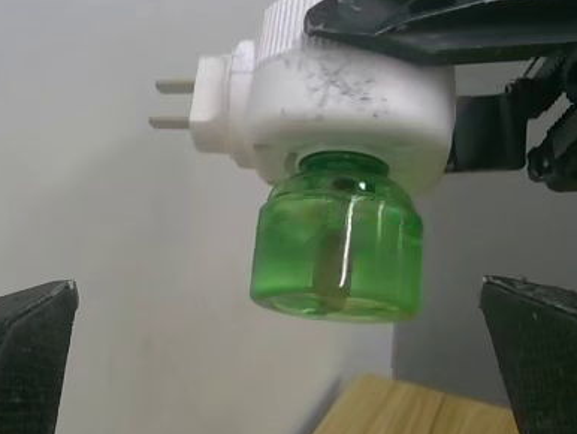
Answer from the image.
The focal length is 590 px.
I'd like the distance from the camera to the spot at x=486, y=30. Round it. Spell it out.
Twelve centimetres.
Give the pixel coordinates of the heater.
x=344, y=99
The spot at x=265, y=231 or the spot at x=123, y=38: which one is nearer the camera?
The spot at x=265, y=231.
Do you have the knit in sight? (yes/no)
No.
